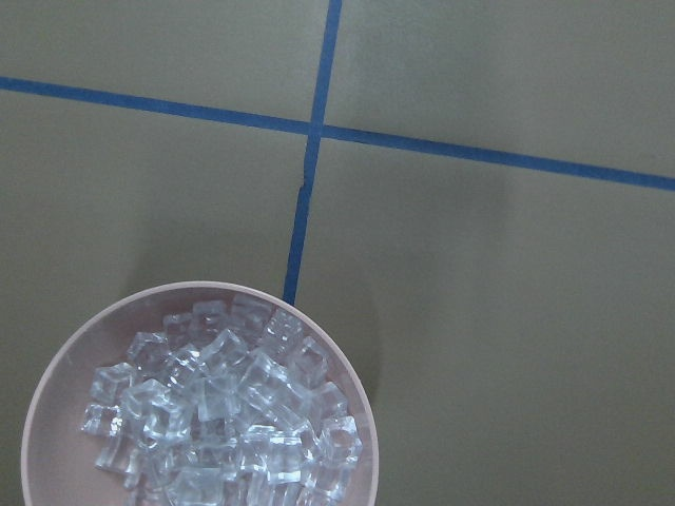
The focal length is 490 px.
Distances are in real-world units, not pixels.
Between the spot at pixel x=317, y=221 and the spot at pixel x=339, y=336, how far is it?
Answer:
Roughly 8.9 cm.
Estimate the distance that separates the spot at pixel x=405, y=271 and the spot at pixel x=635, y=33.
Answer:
Roughly 26.3 cm.
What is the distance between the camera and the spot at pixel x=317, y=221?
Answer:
Roughly 37.6 cm.
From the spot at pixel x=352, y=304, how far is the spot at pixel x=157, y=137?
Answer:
Roughly 19.9 cm.
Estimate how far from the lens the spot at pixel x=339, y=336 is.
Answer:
Roughly 37.1 cm.
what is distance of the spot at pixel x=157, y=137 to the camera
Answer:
Roughly 37.9 cm.
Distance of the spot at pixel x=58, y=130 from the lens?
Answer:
Roughly 38.0 cm.
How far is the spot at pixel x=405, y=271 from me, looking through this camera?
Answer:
Roughly 37.4 cm.
